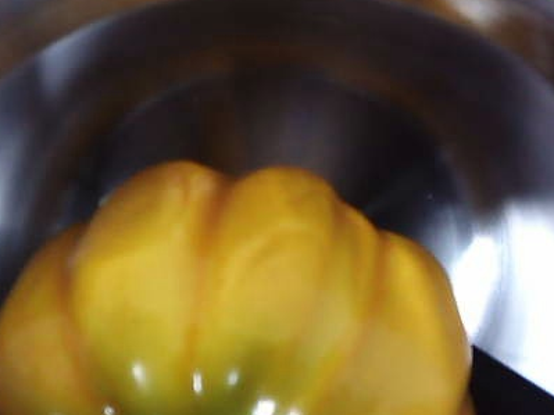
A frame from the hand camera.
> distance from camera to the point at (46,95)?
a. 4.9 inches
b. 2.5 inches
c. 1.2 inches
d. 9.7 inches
a
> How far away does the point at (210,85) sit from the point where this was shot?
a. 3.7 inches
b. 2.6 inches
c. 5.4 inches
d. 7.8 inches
c
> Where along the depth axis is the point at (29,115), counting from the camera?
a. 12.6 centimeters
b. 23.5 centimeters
a
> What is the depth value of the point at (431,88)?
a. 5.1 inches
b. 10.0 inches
a
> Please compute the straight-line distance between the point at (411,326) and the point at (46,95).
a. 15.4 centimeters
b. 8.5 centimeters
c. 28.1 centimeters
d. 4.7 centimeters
b
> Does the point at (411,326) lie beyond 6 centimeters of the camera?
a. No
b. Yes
b
